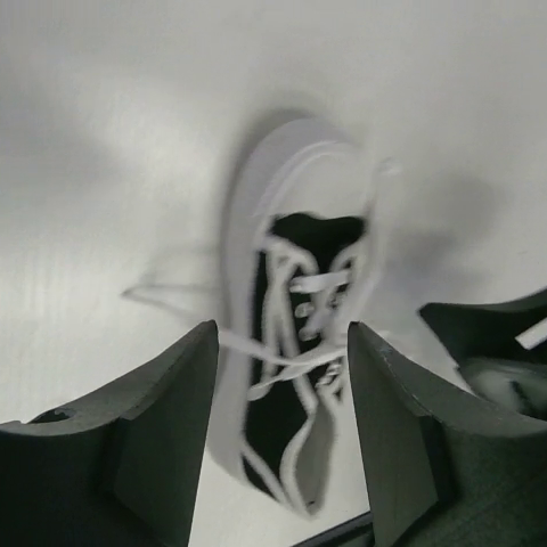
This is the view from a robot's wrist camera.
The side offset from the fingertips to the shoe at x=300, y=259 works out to 0.9 cm to the right.
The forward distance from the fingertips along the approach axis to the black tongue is 10.1 cm.
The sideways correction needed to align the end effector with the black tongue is 2.4 cm to the right.
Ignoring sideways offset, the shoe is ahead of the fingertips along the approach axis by 8.2 cm.
